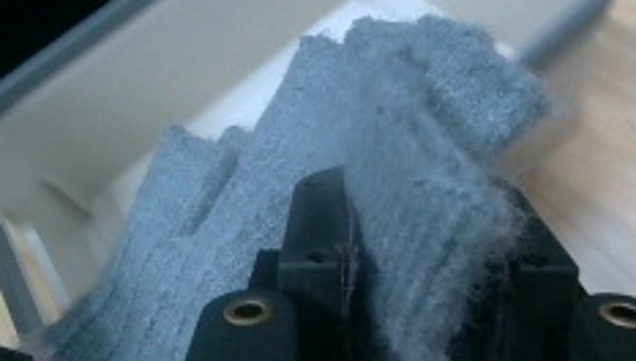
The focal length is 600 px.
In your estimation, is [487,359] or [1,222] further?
[1,222]

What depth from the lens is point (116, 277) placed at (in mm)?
170

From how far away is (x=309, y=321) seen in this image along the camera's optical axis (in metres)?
0.077

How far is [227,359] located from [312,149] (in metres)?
0.075

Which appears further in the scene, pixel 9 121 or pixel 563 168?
pixel 9 121

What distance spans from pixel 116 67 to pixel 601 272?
0.859ft

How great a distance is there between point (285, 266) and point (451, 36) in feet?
0.228

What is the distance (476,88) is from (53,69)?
0.263 metres

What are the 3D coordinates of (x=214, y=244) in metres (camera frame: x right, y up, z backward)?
(-0.026, -0.016, -0.149)

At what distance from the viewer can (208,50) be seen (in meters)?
0.353

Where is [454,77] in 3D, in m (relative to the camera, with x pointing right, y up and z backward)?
(0.026, 0.019, -0.110)

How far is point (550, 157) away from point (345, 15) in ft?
0.545

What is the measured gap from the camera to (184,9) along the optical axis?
1.088 feet

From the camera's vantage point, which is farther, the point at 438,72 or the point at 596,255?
the point at 596,255

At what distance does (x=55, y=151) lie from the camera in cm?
32.9

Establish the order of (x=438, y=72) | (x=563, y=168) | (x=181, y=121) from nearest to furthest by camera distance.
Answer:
(x=438, y=72) < (x=563, y=168) < (x=181, y=121)

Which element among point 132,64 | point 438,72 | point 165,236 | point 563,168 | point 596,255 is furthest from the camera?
point 132,64

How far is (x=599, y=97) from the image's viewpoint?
29.4cm

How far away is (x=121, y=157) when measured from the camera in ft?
1.163

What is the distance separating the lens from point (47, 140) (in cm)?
32.3

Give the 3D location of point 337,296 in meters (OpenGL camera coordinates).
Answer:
(0.003, -0.015, -0.077)

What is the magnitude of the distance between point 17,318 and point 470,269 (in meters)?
0.192

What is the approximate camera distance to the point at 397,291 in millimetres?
81
